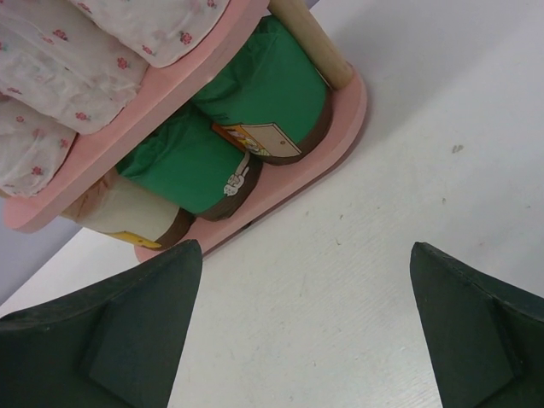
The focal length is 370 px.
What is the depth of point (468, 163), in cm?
33.5
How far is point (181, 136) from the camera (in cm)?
36.0
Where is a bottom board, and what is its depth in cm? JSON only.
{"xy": [283, 179], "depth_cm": 41.9}
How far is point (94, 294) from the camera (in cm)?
8.9
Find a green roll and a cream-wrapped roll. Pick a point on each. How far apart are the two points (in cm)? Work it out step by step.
Green roll: pixel (266, 97), depth ≈ 34.5 cm
Cream-wrapped roll: pixel (160, 27), depth ≈ 27.8 cm
Gap in the image plane ≈ 8.0 cm
Depth gap = 34.5 - 27.8 = 6.7 cm
Straight-line distance = √(gap in the image plane² + depth gap²) = √(8.0² + 6.7²) = 10.4 cm
